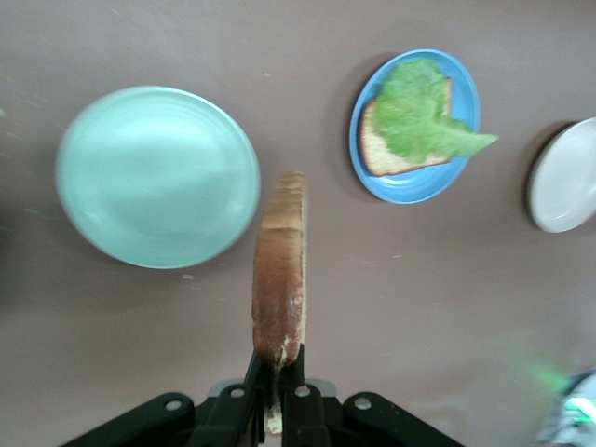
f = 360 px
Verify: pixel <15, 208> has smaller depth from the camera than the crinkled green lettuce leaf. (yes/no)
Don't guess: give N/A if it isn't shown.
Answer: yes
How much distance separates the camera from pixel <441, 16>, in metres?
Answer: about 0.460 m
